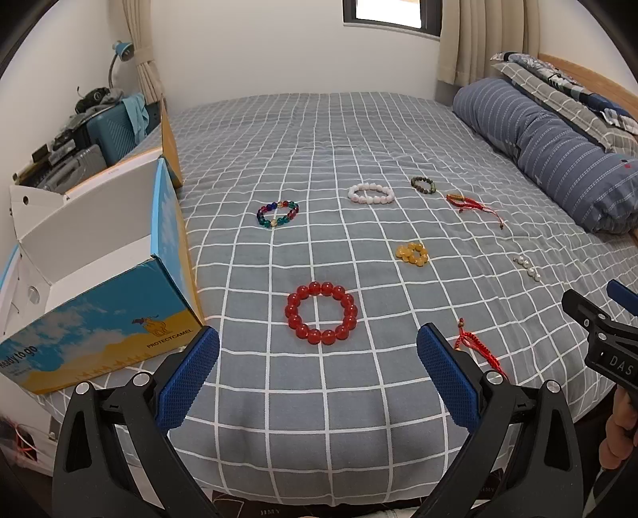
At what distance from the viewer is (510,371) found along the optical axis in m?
0.177

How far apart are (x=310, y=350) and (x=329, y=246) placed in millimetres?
137

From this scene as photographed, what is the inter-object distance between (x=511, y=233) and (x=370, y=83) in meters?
1.051

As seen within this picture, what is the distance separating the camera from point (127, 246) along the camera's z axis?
32.2 centimetres

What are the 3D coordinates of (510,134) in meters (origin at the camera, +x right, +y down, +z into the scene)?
(0.659, -0.437, 0.556)

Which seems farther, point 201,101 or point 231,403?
point 201,101

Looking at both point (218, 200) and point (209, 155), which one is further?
point (209, 155)

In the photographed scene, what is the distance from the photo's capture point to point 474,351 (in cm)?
19.7

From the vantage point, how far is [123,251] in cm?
31.4

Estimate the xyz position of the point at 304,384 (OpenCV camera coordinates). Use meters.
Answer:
(-0.012, 0.106, 0.194)

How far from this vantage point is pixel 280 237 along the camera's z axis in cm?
32.6

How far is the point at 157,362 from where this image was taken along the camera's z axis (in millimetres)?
201

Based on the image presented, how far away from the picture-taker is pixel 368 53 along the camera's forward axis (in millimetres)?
842

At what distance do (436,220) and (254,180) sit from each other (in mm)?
345

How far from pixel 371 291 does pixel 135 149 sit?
1.121 m

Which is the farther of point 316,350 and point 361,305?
point 361,305

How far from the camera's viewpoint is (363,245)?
30.9 cm
